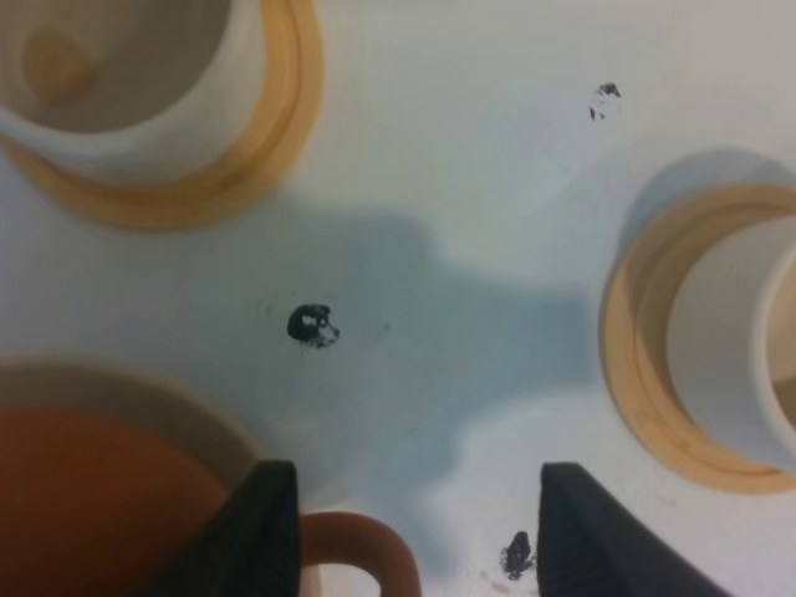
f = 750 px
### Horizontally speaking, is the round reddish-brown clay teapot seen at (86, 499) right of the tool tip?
Nope.

